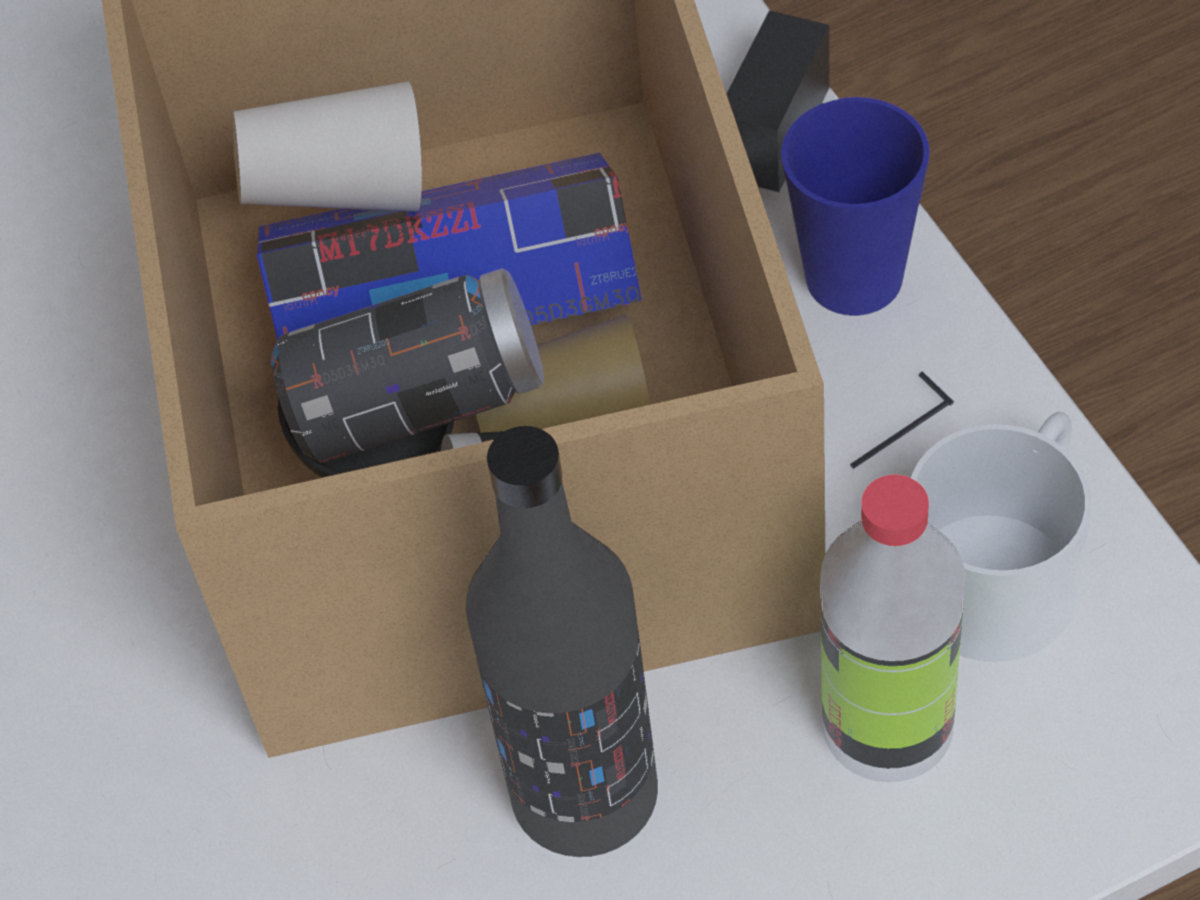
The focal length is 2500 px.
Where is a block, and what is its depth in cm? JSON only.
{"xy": [778, 89], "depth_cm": 146.4}
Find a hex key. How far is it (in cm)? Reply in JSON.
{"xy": [910, 426], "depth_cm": 138.3}
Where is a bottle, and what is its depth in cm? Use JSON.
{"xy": [560, 661], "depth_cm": 109.8}
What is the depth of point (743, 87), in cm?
146.7
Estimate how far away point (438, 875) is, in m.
1.254
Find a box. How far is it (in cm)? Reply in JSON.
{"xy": [458, 235], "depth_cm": 136.5}
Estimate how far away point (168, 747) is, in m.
1.308
